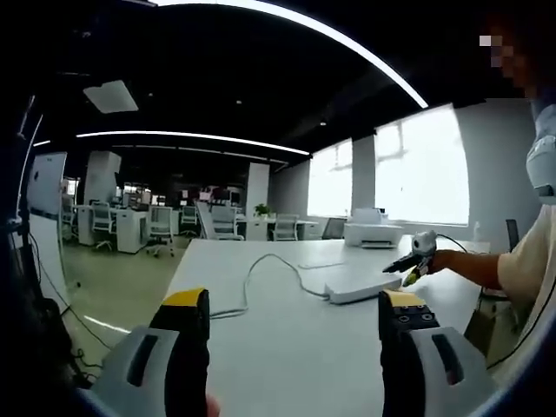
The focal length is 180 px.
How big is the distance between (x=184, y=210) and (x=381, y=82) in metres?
5.642

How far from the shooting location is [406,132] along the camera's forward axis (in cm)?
249.0

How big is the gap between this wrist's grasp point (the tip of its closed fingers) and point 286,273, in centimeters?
49.8

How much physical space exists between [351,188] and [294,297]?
3.552 metres

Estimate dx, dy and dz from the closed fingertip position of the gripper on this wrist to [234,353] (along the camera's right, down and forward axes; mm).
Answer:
(-78, 155, 64)

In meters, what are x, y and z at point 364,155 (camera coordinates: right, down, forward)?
(1.467, -1.056, 3.344)

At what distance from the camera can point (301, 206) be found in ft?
17.875

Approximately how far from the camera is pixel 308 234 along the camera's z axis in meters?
3.690

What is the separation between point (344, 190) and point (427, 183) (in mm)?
1944

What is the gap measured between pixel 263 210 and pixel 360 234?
2.987 meters

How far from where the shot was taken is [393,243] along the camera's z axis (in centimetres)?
113.1

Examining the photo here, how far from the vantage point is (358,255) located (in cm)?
89.0

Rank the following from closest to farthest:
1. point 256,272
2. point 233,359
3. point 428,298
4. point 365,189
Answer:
point 233,359 → point 428,298 → point 256,272 → point 365,189

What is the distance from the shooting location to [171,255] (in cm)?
274.5

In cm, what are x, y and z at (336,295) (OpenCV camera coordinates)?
(10.2, 19.8, 36.9)

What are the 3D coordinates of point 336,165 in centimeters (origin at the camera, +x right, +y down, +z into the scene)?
(108.9, -101.3, 419.6)

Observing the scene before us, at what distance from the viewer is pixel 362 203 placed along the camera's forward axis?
10.974 ft

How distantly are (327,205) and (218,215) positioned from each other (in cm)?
258.0

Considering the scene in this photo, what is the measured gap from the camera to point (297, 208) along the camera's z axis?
5.628m

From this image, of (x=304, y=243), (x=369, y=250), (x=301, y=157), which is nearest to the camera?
(x=369, y=250)

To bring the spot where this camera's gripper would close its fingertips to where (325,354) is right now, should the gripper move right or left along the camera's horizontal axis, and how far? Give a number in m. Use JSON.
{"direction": "right", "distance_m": 0.053}

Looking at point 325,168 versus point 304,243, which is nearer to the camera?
point 304,243

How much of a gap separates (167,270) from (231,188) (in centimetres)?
377.6

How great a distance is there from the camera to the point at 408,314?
72mm

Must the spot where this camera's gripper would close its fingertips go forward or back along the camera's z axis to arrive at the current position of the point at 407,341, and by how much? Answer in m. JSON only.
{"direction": "back", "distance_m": 0.072}

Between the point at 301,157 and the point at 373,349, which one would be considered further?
the point at 301,157

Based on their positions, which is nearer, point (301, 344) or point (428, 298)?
point (301, 344)
